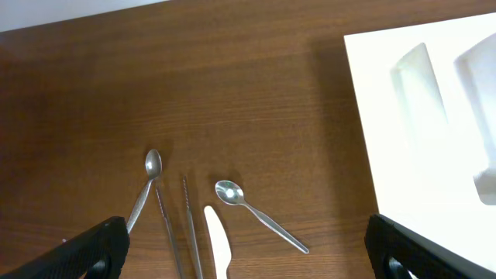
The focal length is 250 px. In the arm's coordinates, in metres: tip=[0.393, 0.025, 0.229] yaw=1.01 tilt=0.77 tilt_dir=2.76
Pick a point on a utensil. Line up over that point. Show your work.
Utensil: at (228, 190)
Going straight down, the gripper lands at: (279, 221)
Error right in the picture ≈ -0.066 m
Error up in the picture ≈ 0.039 m
Picture right, in the arm's axes = (cos(yaw), sin(yaw)) = (cos(1.01), sin(1.01)) = (0.532, 0.847)
Picture up, in the arm's axes = (-sin(yaw), cos(yaw)) = (-0.847, 0.532)
Move = error right × picture right + error up × picture up = -0.066 × (0.532, 0.847) + 0.039 × (-0.847, 0.532) = (-0.068, -0.035) m
New position = tip + move = (0.393, 0.025) + (-0.068, -0.035) = (0.325, -0.010) m
Distance to move = √((-0.068)² + (-0.035)²) = 0.076 m
Lined up before the move (within 0.02 m)? 0.076 ≥ 0.02, so no
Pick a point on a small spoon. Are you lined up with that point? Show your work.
Small spoon: at (152, 161)
Going straight down, the gripper lands at: (279, 221)
Error right in the picture ≈ -0.175 m
Error up in the picture ≈ 0.079 m
Picture right, in the arm's axes = (cos(yaw), sin(yaw)) = (cos(1.01), sin(1.01)) = (0.532, 0.847)
Picture up, in the arm's axes = (-sin(yaw), cos(yaw)) = (-0.847, 0.532)
Move = error right × picture right + error up × picture up = -0.175 × (0.532, 0.847) + 0.079 × (-0.847, 0.532) = (-0.160, -0.106) m
New position = tip + move = (0.393, 0.025) + (-0.160, -0.106) = (0.233, -0.081) m
Distance to move = √((-0.160)² + (-0.106)²) = 0.192 m
Lined up (within 0.02 m)? 0.192 ≥ 0.02, so no
